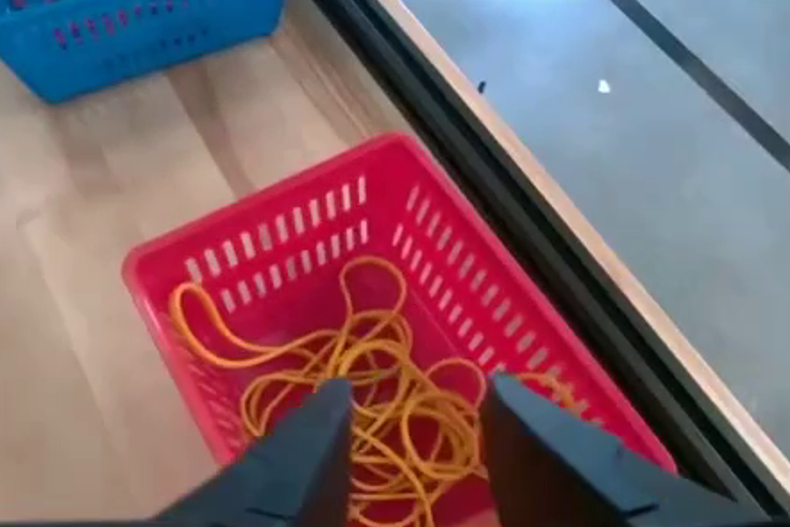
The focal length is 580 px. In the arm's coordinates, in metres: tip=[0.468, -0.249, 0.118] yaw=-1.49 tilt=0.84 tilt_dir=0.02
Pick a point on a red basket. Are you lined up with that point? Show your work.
Red basket: at (378, 318)
Spot straight below the gripper: (380, 495)
Gap right in the image ≈ 0.000 m
Gap up in the image ≈ 0.069 m
Image right, in the arm's axes = (cos(yaw), sin(yaw)) = (cos(-1.49), sin(-1.49)) = (0.081, -0.997)
Image up, in the arm's axes = (-sin(yaw), cos(yaw)) = (0.997, 0.081)
Move = gap right * image right + gap up * image up = 0.000 * (0.081, -0.997) + 0.069 * (0.997, 0.081) = (0.069, 0.006) m
Goal = tip + move = (0.468, -0.249) + (0.069, 0.006) = (0.537, -0.243) m
Distance to move = sqrt(0.069^2 + 0.006^2) = 0.069 m
Lined up (within 0.02 m)? 0.069 >= 0.02, so no
